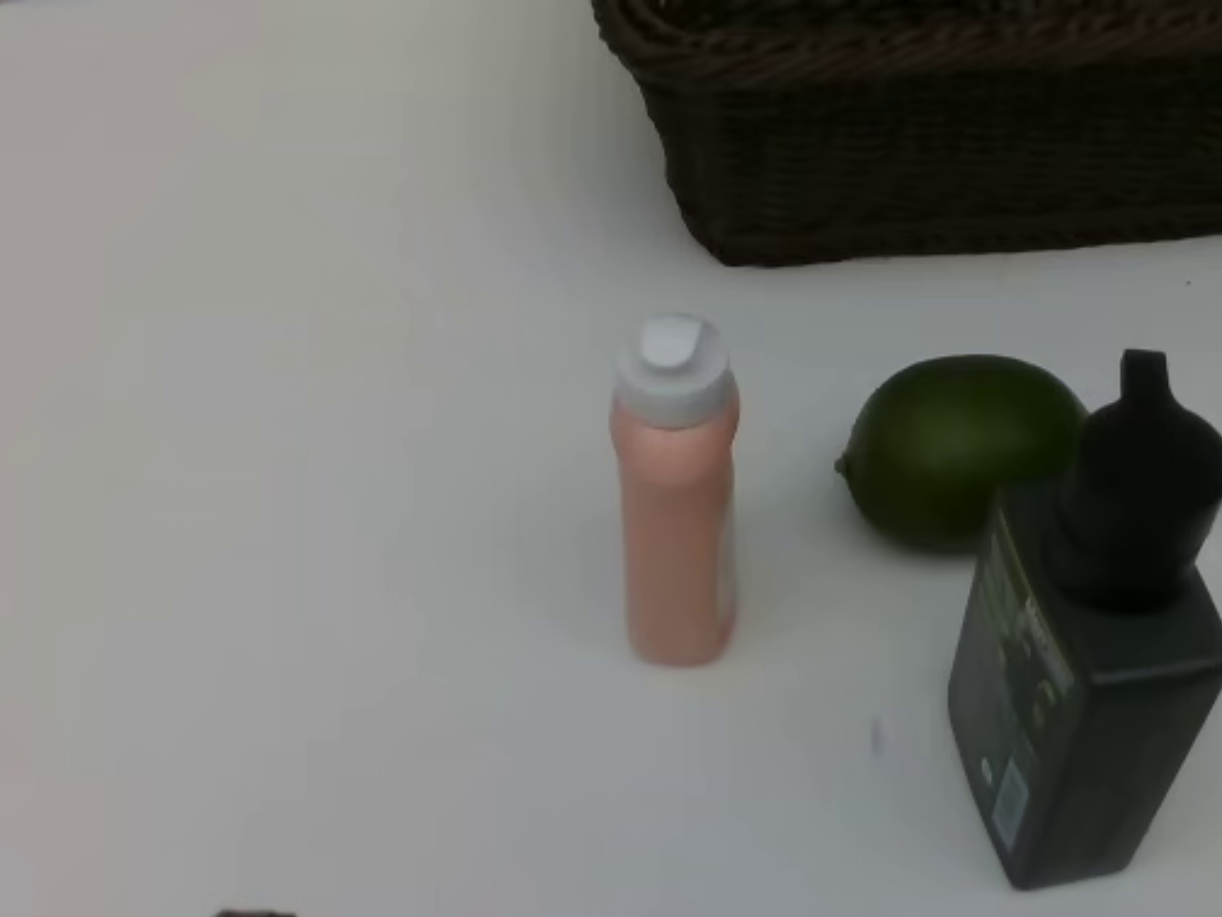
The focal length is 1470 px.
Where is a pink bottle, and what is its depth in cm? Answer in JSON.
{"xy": [677, 522], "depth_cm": 38.1}
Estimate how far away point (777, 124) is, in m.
0.479
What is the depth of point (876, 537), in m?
0.469
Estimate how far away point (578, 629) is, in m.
0.446
